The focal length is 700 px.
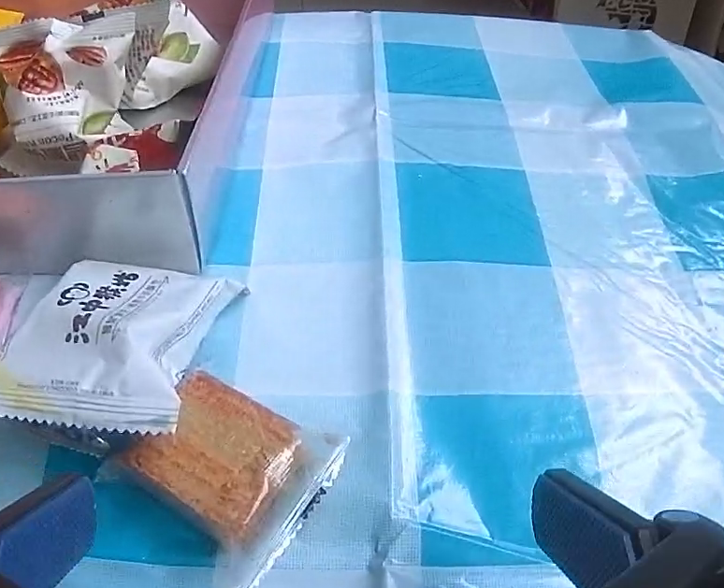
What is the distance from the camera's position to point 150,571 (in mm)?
171

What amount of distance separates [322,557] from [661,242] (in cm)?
18.0

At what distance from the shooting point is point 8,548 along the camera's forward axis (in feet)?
0.29

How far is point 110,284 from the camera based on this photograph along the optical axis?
209 millimetres

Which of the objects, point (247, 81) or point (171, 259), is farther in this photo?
point (247, 81)

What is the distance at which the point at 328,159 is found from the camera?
0.948ft

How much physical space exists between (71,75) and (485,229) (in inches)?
6.72

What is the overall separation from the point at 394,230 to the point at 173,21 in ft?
0.48

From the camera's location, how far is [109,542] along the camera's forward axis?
17.5cm

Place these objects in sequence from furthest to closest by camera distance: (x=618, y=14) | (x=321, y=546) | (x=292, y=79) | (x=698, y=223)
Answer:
(x=618, y=14), (x=292, y=79), (x=698, y=223), (x=321, y=546)

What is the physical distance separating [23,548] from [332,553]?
100mm

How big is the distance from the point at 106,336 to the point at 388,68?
0.726 ft

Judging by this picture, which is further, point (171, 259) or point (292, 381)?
point (171, 259)

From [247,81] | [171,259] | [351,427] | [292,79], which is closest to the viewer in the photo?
[351,427]

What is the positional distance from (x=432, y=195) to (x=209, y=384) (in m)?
0.13

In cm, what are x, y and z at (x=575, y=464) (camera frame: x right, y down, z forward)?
(6.4, 5.0, 19.6)

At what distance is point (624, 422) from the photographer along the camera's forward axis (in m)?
0.21

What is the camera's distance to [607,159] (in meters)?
0.29

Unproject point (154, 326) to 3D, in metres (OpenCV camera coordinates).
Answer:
(-0.058, 0.009, 0.188)

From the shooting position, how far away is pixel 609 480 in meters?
0.19

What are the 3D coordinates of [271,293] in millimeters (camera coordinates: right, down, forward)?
(-31, 0, 238)

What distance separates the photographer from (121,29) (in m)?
0.25

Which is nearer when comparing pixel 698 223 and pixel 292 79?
pixel 698 223
